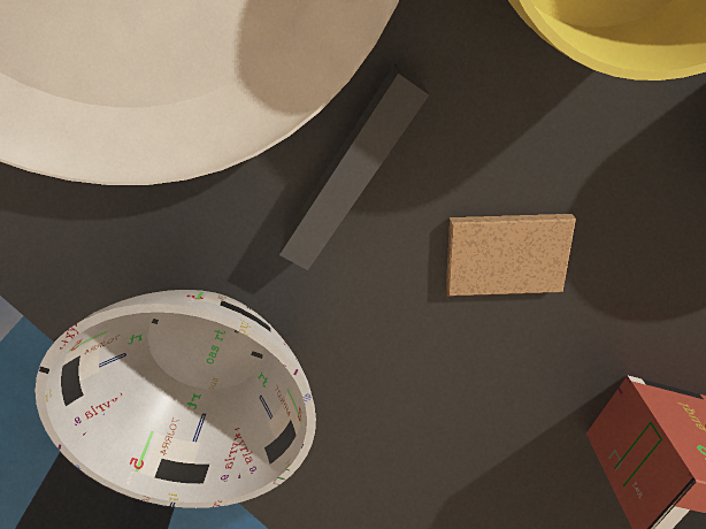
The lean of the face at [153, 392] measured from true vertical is 33°.
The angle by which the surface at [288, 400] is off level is 62°.
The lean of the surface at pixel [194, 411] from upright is 33°.
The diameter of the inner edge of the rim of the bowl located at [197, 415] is 11.5 centimetres.
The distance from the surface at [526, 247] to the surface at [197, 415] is 19.5 centimetres.
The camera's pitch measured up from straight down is 29°.
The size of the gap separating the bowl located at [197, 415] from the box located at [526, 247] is 8.1 centimetres.
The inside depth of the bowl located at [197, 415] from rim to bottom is 5.3 centimetres.
